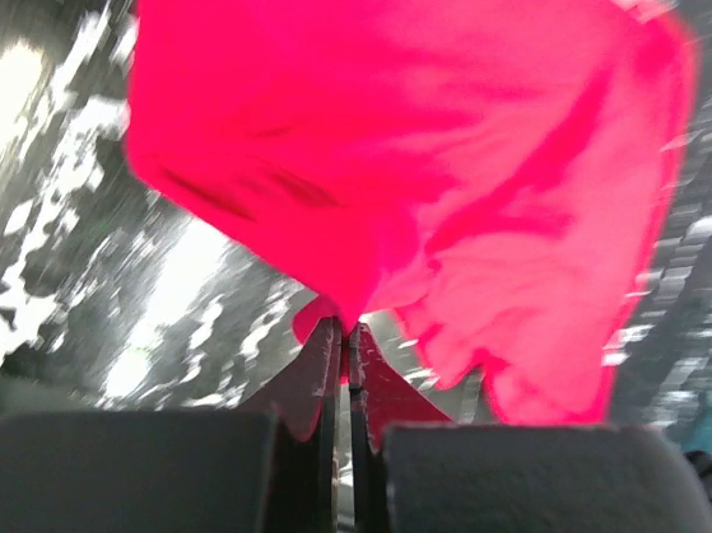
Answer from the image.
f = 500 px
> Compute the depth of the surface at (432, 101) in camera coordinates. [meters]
0.313m
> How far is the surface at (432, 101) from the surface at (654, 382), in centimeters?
39.9cm
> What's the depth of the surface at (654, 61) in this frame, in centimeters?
38.1cm
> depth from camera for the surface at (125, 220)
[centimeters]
27.1cm
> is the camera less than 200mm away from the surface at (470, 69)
No
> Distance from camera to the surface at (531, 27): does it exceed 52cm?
No
